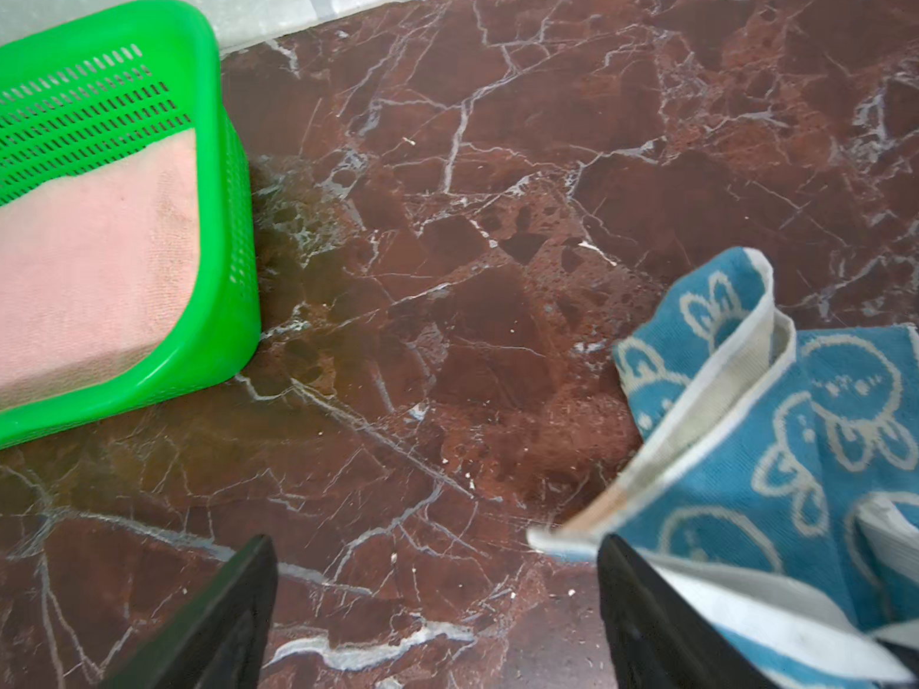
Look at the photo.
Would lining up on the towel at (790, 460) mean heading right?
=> yep
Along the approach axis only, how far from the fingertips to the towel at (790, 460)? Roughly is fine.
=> 8 cm
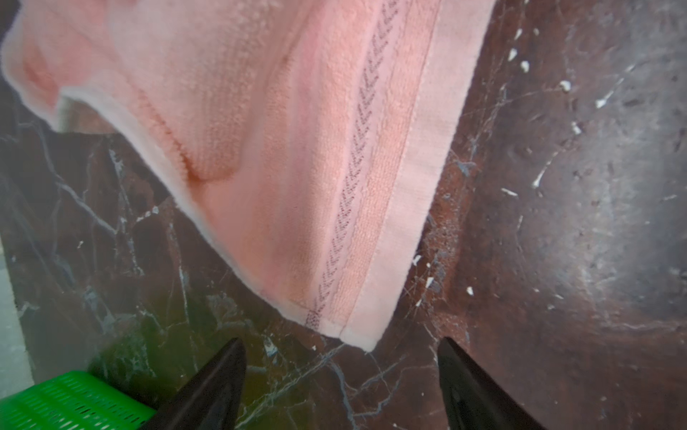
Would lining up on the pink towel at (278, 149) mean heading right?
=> nope
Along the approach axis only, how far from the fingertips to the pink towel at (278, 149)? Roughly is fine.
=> 6 cm
